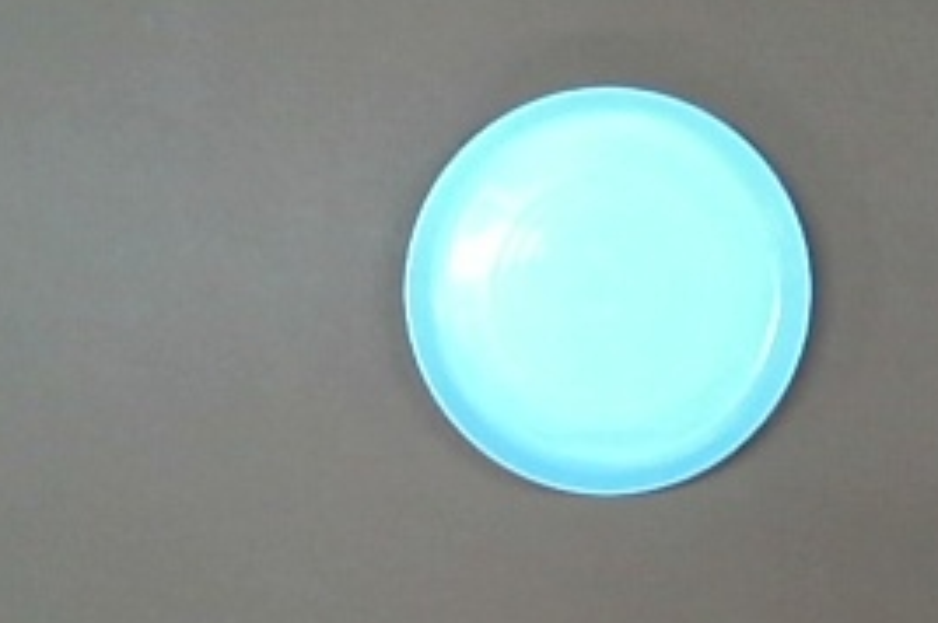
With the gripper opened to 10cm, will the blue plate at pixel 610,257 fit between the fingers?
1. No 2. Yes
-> 1
